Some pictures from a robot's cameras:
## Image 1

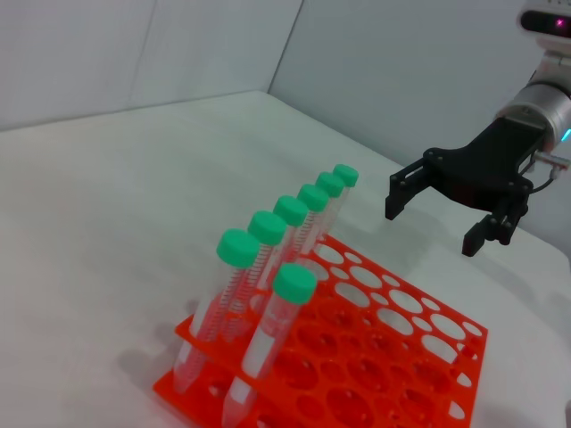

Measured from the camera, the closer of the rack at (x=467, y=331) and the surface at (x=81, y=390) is the surface at (x=81, y=390).
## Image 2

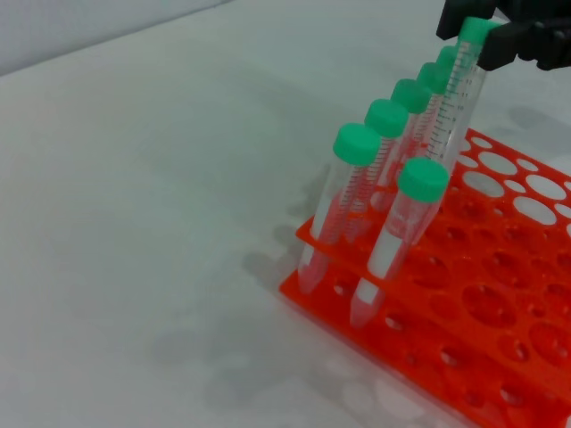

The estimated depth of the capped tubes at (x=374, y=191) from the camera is 13.1 in.
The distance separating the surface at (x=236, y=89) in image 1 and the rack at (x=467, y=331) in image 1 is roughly 23.1 in.
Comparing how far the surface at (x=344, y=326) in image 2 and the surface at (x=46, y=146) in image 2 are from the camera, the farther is the surface at (x=46, y=146) in image 2.
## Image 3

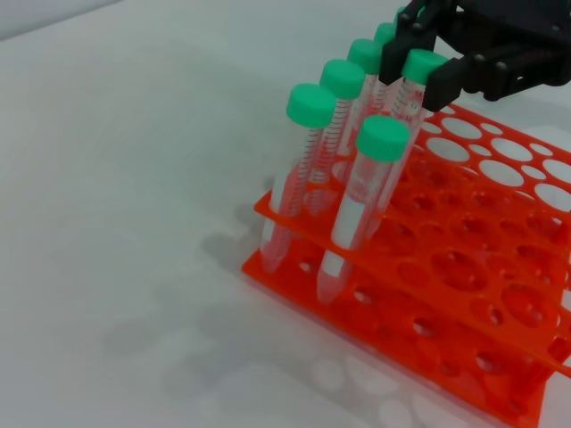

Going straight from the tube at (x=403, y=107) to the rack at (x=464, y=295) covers 3.8 in.
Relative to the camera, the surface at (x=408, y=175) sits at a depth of 13.3 in.
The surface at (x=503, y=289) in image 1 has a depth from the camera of 25.4 in.
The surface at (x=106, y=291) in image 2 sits 11.7 in from the camera.
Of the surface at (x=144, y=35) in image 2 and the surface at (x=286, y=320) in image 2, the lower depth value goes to the surface at (x=286, y=320) in image 2.
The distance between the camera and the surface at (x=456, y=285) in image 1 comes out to 23.9 in.
